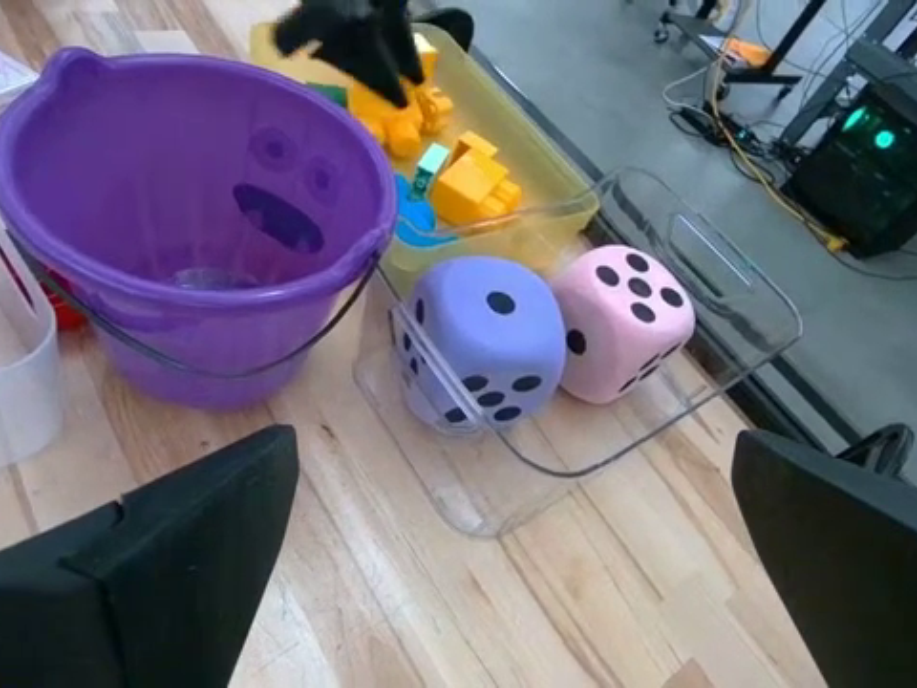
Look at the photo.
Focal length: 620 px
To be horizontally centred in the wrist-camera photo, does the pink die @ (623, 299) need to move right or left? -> Left.
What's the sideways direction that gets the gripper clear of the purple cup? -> Right.
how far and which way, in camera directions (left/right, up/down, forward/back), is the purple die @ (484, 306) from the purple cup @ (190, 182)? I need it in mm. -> Right 167 mm; down 72 mm; back 9 mm.
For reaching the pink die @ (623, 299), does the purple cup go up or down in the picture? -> Down.
